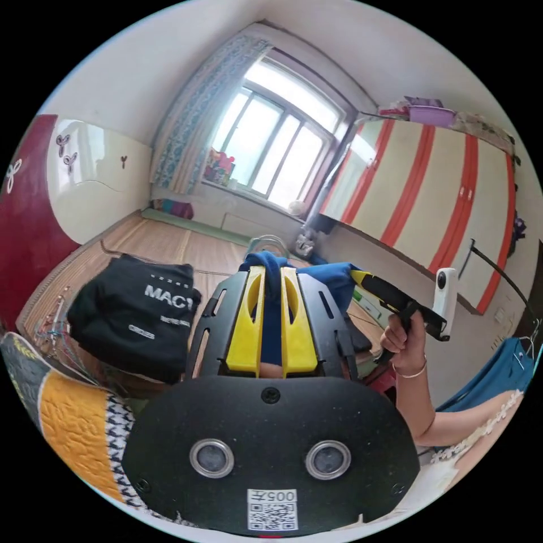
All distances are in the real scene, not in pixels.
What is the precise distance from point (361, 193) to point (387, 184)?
0.316 metres

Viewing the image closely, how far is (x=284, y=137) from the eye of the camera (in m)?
1.874

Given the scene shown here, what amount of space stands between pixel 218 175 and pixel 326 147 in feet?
6.173

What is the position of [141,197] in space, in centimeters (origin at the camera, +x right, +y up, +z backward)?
(-135.1, 79.1, -117.1)

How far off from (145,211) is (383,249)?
2849 mm

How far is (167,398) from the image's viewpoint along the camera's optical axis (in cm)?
4.0

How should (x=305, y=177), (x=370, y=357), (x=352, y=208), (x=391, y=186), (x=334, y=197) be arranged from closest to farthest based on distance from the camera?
1. (x=370, y=357)
2. (x=391, y=186)
3. (x=352, y=208)
4. (x=334, y=197)
5. (x=305, y=177)

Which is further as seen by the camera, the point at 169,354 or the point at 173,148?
the point at 173,148

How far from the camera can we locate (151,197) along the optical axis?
1440 mm

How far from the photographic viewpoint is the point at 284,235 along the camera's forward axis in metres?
2.352

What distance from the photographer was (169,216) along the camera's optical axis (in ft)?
5.046

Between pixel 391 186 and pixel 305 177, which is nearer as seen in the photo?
pixel 391 186

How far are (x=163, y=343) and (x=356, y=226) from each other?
1779 millimetres

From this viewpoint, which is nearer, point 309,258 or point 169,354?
point 169,354

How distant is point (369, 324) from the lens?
1319mm

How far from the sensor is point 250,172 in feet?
6.562

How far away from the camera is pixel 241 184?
202.9cm

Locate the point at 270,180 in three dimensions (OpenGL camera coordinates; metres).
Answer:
(-0.048, 1.422, -2.173)

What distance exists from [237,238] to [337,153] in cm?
204.0

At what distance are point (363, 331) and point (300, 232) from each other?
173.9 centimetres

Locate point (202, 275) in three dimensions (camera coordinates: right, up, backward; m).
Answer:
(-0.447, -0.006, -0.944)

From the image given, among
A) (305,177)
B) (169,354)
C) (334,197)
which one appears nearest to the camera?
(169,354)

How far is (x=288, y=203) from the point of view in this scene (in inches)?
96.05
